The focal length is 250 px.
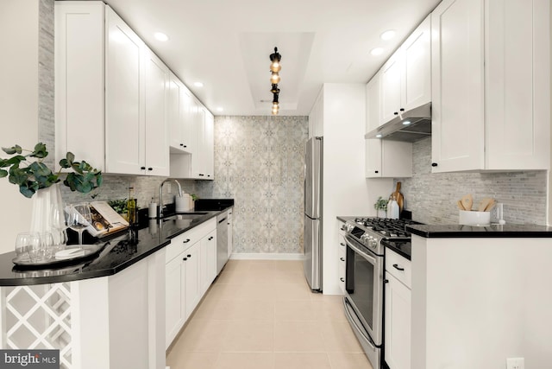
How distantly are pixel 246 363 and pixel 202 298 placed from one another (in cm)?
120

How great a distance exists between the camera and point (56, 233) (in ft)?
4.26

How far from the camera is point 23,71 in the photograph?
1.51 meters

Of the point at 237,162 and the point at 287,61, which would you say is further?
the point at 237,162

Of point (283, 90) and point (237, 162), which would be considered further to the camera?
point (237, 162)

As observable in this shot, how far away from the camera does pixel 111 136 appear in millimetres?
1713

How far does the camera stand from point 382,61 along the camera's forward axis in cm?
252

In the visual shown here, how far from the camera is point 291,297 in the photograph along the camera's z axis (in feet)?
9.88

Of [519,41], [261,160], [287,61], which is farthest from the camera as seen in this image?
[261,160]

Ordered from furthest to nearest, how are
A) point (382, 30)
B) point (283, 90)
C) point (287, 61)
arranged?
point (283, 90) → point (287, 61) → point (382, 30)

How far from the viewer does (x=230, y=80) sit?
2.99m

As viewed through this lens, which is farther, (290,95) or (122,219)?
(290,95)

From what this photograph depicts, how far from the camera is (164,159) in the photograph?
2480 millimetres

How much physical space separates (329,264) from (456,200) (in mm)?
1559

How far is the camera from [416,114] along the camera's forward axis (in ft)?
6.02

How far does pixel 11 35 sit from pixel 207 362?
8.27 feet

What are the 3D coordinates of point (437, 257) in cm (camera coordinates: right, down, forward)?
(79, 36, 122)

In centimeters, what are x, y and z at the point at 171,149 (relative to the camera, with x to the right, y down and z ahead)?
(-122, -41, 293)

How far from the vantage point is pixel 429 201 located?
7.84ft

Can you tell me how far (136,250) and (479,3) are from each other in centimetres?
236

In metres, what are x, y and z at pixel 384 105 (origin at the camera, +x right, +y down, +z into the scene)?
(1.09, -0.79, 2.54)

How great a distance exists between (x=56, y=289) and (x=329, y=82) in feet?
9.90

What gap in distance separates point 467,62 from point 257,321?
104 inches
